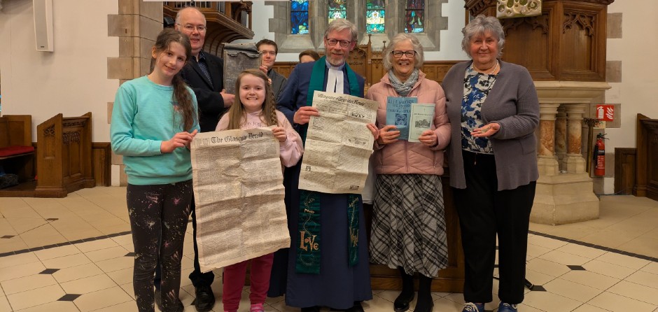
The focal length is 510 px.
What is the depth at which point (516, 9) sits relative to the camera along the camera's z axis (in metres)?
5.20

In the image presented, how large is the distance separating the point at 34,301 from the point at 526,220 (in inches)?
114

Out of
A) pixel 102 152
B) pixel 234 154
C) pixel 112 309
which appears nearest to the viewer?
pixel 234 154

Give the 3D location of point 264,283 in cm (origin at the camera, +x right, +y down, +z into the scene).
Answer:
(-34, 68, 271)

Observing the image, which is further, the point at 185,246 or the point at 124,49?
the point at 124,49

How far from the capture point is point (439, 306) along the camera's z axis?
300 centimetres

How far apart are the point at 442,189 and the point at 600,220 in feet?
10.5

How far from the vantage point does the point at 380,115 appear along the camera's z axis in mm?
2764

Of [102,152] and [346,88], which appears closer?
[346,88]

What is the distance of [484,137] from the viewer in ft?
8.60

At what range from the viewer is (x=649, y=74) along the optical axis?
6.75 meters

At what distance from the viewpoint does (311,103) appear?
8.99 feet

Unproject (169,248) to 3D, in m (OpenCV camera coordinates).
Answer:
(-0.76, 0.44, 2.43)

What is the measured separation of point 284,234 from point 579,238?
3281mm

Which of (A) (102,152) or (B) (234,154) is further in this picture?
(A) (102,152)

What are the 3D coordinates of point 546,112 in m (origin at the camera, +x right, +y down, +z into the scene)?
(2.27, -0.45, 5.33)

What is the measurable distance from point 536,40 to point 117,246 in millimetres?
4534

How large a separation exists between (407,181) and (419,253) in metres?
0.41

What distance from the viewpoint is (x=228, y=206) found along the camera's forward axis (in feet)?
7.95

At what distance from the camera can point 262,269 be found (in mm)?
2672

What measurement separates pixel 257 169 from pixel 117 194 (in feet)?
15.5

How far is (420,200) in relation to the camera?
110 inches

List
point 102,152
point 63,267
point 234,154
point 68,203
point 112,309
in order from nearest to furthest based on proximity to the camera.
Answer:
point 234,154 → point 112,309 → point 63,267 → point 68,203 → point 102,152
